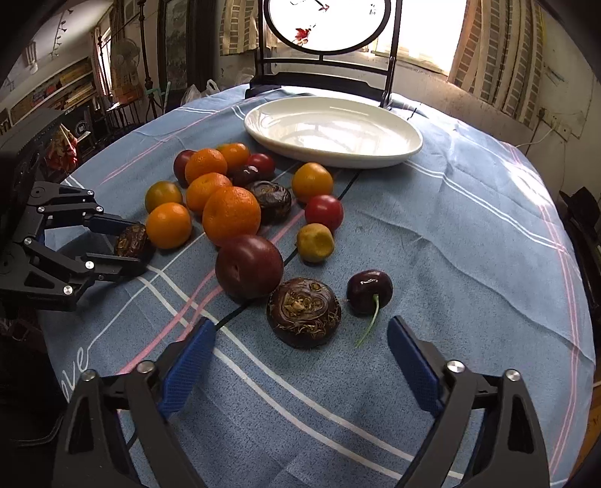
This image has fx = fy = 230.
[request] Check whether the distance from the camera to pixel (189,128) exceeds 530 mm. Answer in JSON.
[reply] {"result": false}
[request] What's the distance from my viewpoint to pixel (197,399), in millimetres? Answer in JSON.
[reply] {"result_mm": 99}
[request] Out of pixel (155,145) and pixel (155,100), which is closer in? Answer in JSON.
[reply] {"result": "pixel (155,145)"}
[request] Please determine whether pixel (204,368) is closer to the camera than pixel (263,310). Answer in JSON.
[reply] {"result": true}
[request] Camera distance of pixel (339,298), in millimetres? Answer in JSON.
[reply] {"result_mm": 149}
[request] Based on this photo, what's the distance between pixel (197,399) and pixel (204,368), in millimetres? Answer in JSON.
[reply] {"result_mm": 19}
